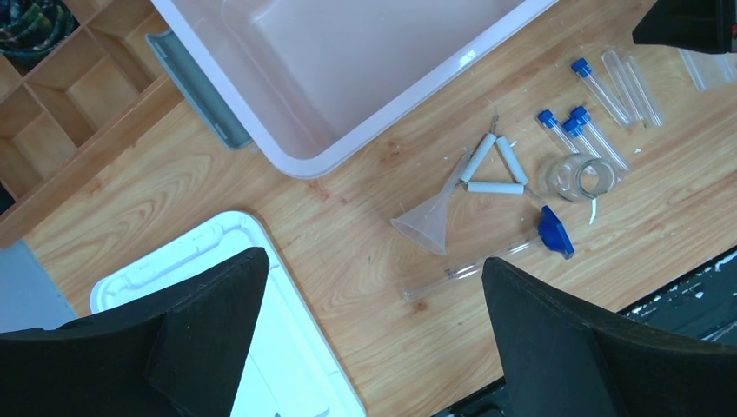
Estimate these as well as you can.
Depth to the funnel at (429,221), please. [centimeters] Digits only.

36.3

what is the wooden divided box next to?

it's next to the big pale plastic bin, on its left.

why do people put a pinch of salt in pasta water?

it seasons the pasta as it cooks so it doesn't taste bland.

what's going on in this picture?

a gripper is held over a wood-look table with lab-style items like capped tubes, a funnel and a small glass jar, plus a big pale bin and a white tray.

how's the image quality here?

evenly lit, but a bit soft

